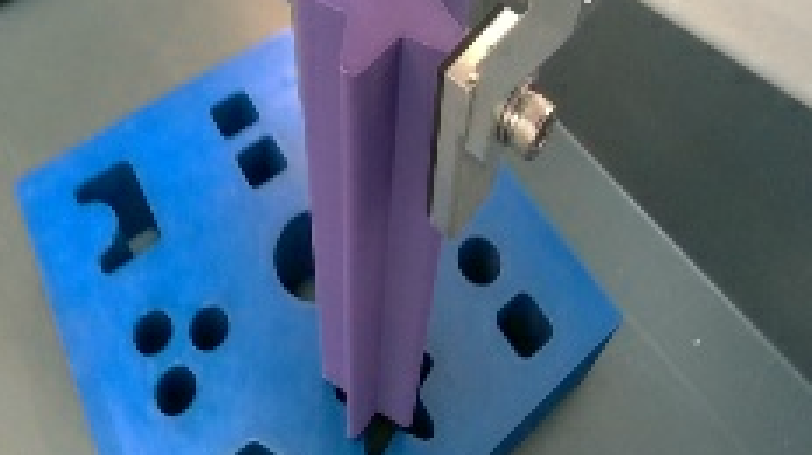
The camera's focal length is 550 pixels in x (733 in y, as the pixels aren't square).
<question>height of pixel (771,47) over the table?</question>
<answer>Its height is 23.4 cm.</answer>
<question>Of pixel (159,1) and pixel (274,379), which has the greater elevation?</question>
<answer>It's pixel (274,379).</answer>
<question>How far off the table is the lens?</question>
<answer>It's 27.9 cm up.</answer>
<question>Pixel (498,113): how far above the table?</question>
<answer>It's 19.9 cm up.</answer>
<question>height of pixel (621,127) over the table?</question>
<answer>Its height is 2.6 cm.</answer>
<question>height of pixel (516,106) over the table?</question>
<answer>Its height is 20.1 cm.</answer>
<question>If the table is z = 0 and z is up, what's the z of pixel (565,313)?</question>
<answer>It's 4.8 cm up.</answer>
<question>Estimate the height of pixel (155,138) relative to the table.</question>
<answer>Its height is 4.9 cm.</answer>
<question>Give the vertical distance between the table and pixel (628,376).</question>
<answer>It's 0.0 cm up.</answer>
